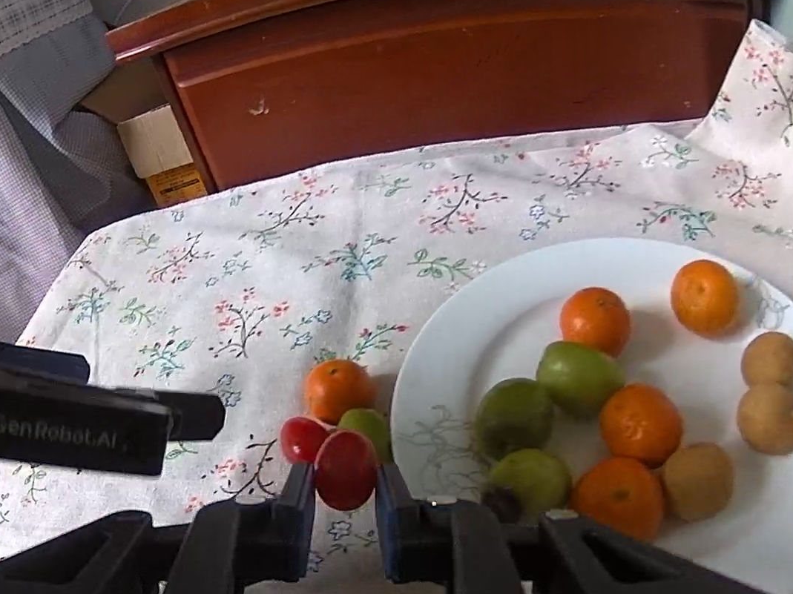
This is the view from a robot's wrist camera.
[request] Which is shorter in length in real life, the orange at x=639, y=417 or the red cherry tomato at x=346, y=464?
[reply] The red cherry tomato
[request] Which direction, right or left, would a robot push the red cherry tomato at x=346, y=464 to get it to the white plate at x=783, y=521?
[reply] Right
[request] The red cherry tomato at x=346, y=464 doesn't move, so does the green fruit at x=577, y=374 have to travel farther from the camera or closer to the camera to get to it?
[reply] Closer
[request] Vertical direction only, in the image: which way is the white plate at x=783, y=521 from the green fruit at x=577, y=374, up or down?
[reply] Down
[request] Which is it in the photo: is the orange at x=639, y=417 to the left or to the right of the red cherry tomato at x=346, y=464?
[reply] Right
